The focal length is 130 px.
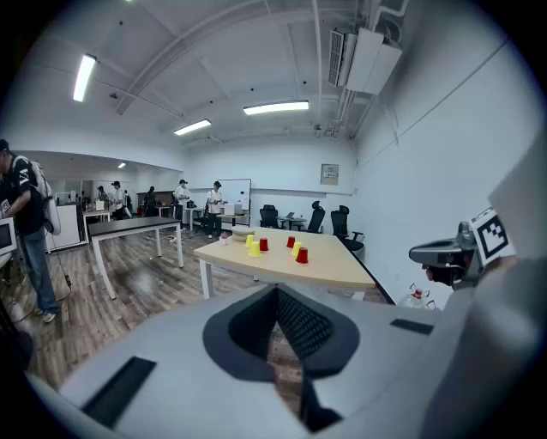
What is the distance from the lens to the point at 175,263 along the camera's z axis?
1814mm

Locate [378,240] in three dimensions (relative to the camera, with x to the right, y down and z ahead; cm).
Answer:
(166.9, 33.8, 171.2)

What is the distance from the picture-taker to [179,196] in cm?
364.4

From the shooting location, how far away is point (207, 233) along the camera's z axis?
346.3cm

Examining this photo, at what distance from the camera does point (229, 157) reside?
384.9 centimetres

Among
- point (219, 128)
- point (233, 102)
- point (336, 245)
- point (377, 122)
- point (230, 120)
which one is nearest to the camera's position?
point (336, 245)

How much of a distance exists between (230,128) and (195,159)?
6.497 feet

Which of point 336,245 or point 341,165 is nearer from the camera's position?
point 336,245

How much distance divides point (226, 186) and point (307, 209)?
2.47 metres

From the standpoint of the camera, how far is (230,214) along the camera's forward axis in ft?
9.04

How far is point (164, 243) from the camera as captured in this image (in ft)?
8.32

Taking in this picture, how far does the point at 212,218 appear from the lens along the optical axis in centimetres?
330.2

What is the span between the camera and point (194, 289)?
1.32m

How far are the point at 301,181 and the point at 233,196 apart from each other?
199.4 cm

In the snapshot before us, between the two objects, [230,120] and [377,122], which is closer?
[377,122]

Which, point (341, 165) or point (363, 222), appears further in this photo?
point (341, 165)

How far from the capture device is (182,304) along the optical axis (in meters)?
1.03

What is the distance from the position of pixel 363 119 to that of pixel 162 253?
5.03m

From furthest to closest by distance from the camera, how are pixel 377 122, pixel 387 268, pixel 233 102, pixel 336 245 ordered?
pixel 233 102 > pixel 377 122 > pixel 387 268 > pixel 336 245

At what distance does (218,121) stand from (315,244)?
3969 mm

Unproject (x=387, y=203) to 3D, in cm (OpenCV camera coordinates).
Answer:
(168.2, -24.6, 154.9)

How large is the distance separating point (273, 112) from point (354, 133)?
2067mm

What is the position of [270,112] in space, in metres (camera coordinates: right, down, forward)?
(-0.073, -2.585, 2.597)
